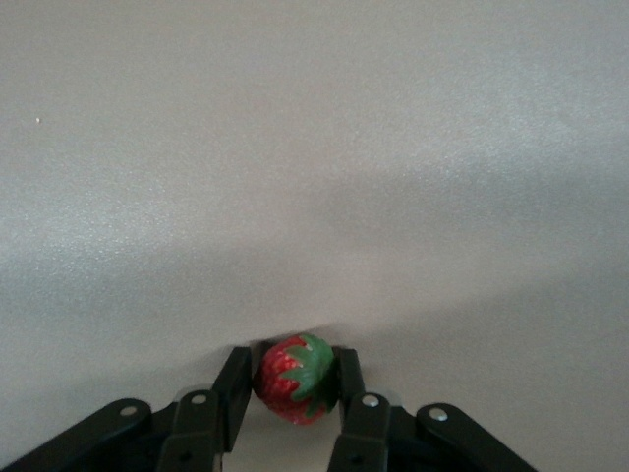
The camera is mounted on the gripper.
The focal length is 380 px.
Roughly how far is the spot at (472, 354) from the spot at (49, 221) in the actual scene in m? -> Somewhere around 0.18 m.
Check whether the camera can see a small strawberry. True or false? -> true
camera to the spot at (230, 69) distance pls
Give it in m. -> About 0.15 m.
